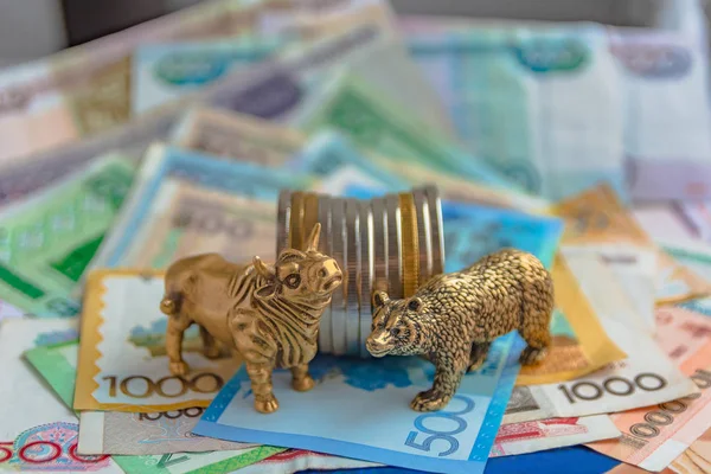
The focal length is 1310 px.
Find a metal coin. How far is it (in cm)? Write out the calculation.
Position in the image: (352, 277)
Edges: (352, 199), (352, 354)
Apparent size = 354 - 199 = 155 px
Physical size ~ 2.6 cm
Distance = focal length * physical size / apparent size = 1310 * 2.6 / 155 = 22.0 cm
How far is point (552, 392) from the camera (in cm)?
22.5
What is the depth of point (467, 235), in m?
0.270
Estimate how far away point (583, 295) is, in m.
0.253
